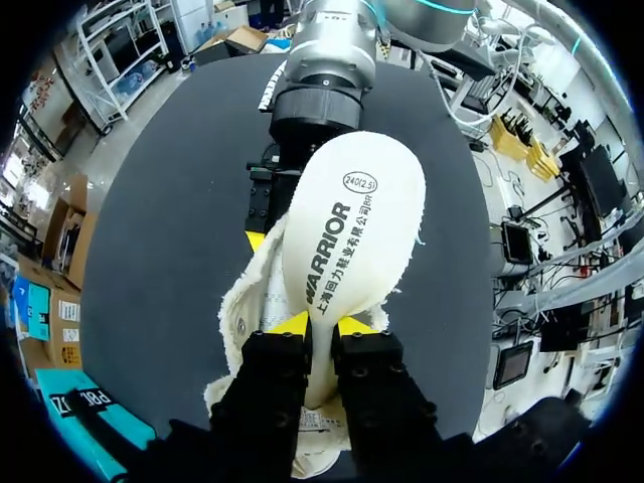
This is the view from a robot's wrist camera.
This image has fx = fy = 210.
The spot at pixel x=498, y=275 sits 0.76m from the camera.
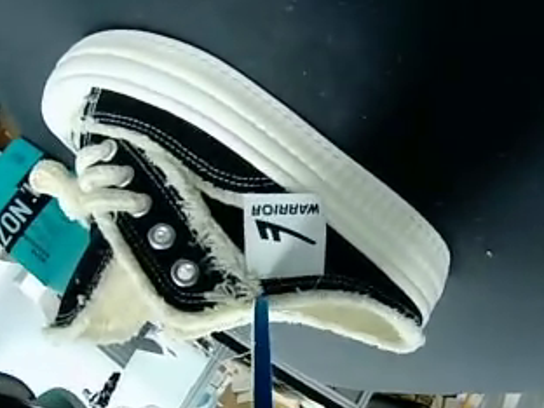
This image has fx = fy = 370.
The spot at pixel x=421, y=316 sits 0.16m from the camera.
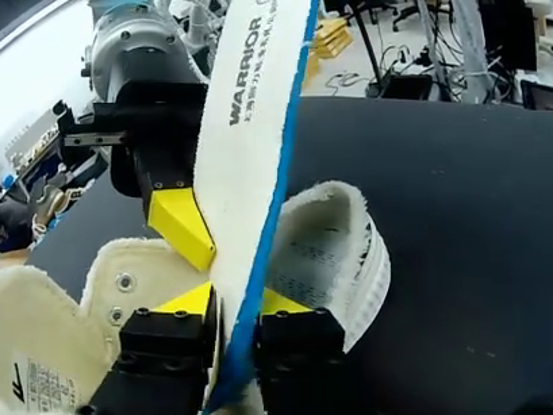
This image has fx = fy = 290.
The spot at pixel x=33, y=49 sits 2.53m from the camera.
